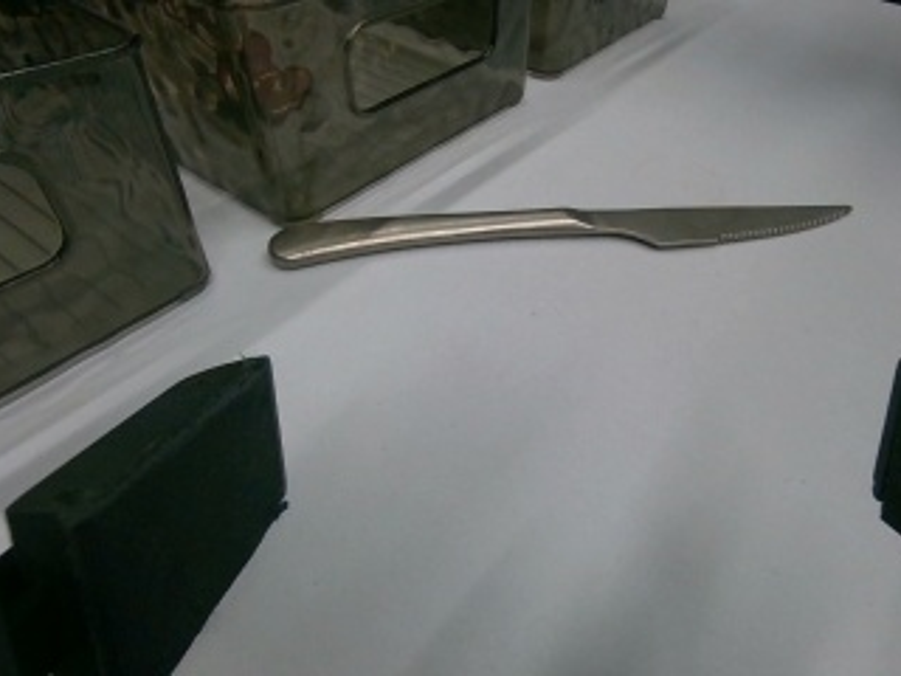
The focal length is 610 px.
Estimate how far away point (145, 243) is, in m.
0.172
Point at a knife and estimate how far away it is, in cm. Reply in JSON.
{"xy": [547, 232], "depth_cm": 22.8}
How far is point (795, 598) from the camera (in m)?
0.143
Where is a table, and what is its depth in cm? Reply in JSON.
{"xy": [603, 466], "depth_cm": 16.4}
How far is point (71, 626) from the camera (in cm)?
5.4
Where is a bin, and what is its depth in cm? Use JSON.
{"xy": [353, 97], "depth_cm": 21.0}
